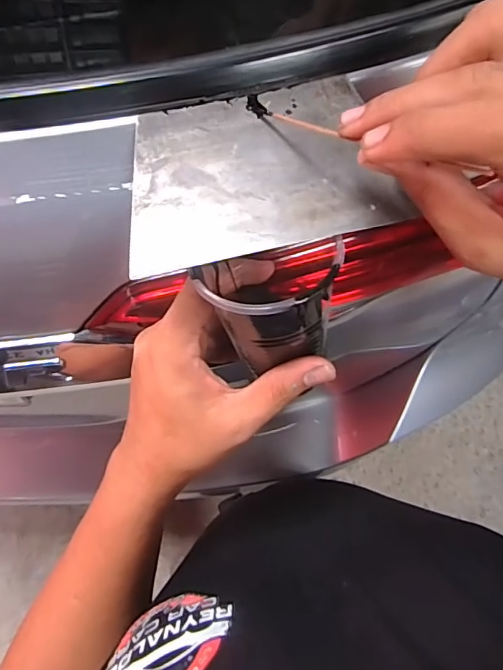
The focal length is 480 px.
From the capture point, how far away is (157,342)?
0.267 meters

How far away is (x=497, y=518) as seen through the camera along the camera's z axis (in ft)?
4.968

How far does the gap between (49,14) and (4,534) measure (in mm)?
1487

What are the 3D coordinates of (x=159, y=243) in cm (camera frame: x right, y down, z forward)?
(-4.3, -4.3, 22.6)

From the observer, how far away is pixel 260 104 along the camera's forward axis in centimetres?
24.1

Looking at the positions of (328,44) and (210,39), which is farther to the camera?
(210,39)

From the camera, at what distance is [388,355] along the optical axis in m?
0.689

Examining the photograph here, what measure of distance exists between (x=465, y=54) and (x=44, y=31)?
82.0cm

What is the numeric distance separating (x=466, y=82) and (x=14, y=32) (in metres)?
0.890

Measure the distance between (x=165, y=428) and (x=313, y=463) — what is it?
0.583 metres

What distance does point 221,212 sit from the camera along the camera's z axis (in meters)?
0.229

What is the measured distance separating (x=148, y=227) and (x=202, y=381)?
3.54 inches

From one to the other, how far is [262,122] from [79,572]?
0.976 feet

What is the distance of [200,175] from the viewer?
232mm

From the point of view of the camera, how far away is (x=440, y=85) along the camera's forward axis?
0.172 metres

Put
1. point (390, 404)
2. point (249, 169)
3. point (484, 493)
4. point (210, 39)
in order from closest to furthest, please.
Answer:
1. point (249, 169)
2. point (210, 39)
3. point (390, 404)
4. point (484, 493)

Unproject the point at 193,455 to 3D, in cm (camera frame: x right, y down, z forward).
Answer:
(-3.3, 6.9, 27.2)

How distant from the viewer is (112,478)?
0.999 ft

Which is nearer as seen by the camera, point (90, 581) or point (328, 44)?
point (328, 44)

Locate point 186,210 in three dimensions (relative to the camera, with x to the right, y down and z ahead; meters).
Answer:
(-0.031, -0.060, 0.229)

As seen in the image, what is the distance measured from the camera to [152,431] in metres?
0.274

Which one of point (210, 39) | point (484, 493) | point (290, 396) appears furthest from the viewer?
point (484, 493)

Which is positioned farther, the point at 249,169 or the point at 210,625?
the point at 210,625
